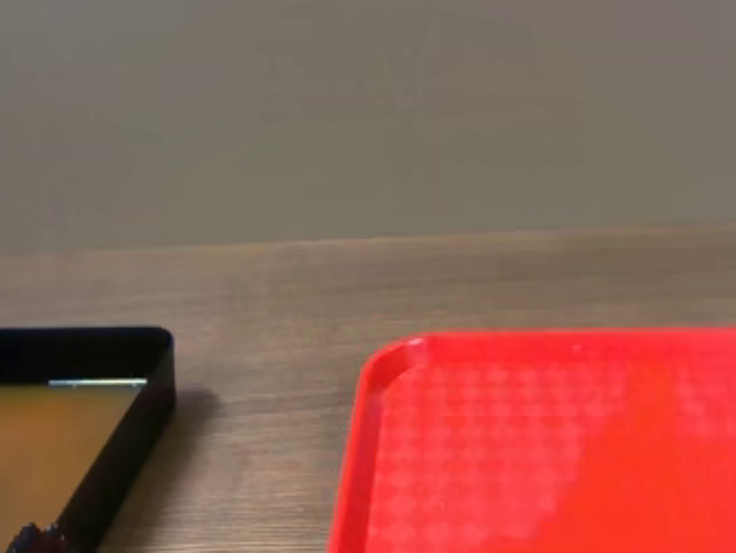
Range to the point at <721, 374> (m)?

From where the picture was taken, the point at <721, 374> is about 0.397 m away.

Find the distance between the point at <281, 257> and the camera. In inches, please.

Seen from the camera, the point at <281, 257> lies at a depth of 23.5 in.

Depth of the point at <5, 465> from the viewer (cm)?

From the viewpoint of this photo, the point at <5, 465> is 38.3 cm away.

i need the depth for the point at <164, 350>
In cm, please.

Relative to the camera, the point at <164, 350> sits at a depth of 41.4 cm.

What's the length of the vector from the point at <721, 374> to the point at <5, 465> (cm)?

The segment joining the point at <721, 374> and the point at <5, 465> has a length of 39.4 cm.

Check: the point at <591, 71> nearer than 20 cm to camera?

no

